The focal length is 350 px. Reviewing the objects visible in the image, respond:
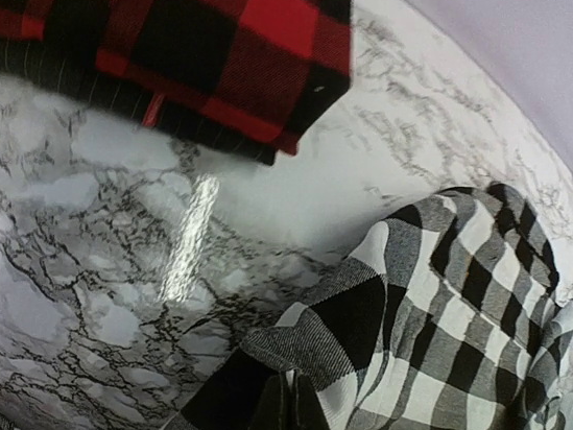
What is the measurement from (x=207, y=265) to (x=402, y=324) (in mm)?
132

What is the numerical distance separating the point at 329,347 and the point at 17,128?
0.609ft

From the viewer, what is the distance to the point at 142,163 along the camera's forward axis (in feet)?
0.571

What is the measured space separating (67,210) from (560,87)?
530 millimetres

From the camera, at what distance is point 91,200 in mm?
160

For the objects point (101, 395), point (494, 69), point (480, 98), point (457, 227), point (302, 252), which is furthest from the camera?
point (494, 69)

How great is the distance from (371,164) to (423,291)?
0.327 feet

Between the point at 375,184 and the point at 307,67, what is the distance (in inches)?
4.45

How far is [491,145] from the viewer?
1.074 feet

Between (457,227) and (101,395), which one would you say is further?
(457,227)

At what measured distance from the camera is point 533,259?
32.7 centimetres

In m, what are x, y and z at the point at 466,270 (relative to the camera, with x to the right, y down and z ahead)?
(0.150, 0.047, 0.266)

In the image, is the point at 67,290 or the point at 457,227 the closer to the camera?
the point at 67,290

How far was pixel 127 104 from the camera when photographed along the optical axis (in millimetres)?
155

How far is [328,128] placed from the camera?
0.755 feet

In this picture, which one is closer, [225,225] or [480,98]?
[225,225]

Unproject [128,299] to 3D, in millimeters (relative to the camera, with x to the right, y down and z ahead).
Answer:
(-80, 43, 163)

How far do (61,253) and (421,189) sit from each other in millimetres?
250

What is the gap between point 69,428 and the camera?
13.7 cm

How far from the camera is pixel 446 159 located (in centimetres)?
28.5

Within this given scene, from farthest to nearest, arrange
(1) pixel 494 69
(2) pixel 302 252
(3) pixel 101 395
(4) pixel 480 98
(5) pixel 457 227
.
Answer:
(1) pixel 494 69 → (4) pixel 480 98 → (5) pixel 457 227 → (2) pixel 302 252 → (3) pixel 101 395

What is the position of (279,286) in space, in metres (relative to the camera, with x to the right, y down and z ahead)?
(-0.004, 0.041, 0.201)

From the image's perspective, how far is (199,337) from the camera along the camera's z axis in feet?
0.579
